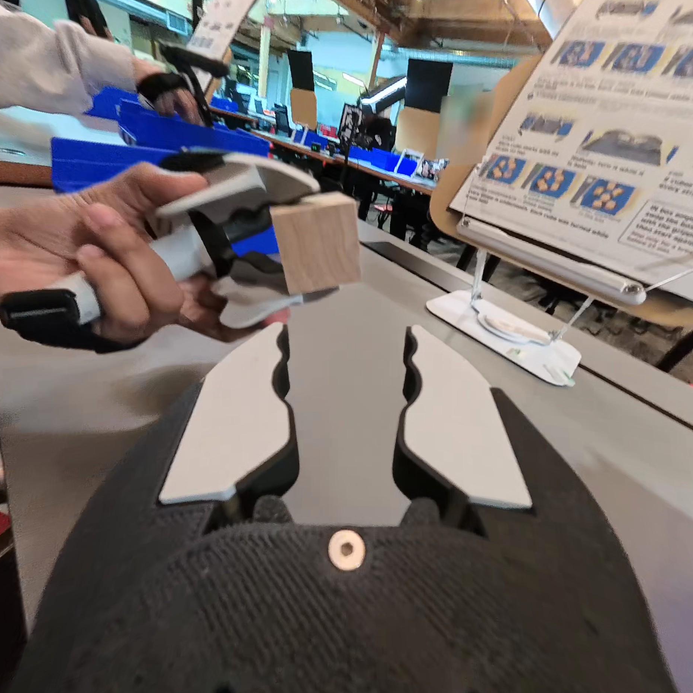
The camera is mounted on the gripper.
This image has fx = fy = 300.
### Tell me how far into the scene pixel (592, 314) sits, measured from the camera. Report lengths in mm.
~3119 mm

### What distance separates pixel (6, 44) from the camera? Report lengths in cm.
~47.1 cm

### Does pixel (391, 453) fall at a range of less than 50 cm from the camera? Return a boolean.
true

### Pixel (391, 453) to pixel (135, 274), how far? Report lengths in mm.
~210 mm

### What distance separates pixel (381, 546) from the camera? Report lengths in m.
~0.052 m

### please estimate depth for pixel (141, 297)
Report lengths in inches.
~6.3 in

